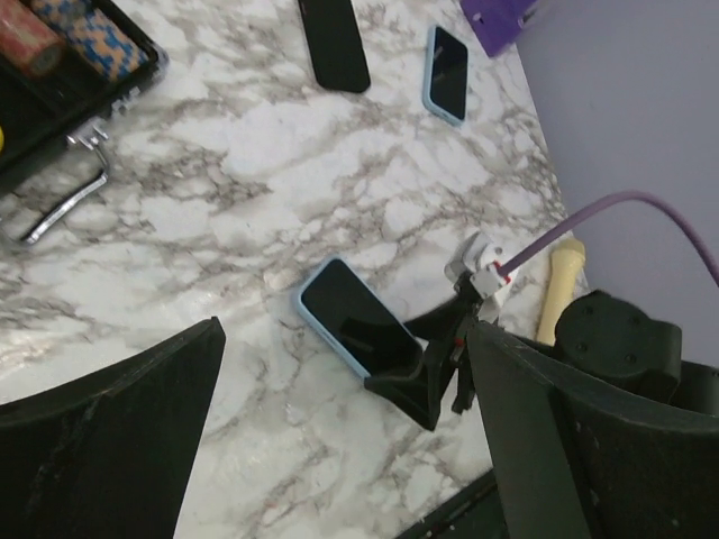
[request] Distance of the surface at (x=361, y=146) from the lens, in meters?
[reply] 0.53 meters
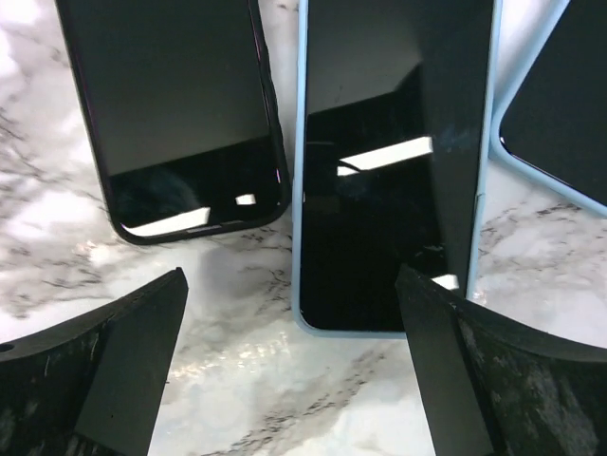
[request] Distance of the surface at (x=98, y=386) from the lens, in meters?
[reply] 0.09 meters
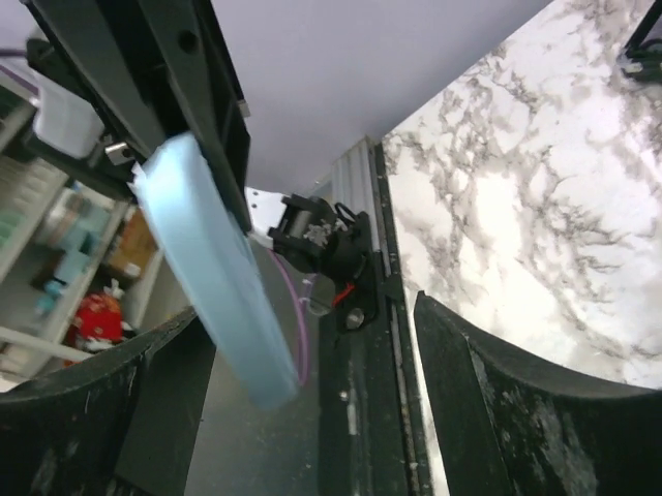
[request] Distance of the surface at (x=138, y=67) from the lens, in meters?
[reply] 0.17 meters
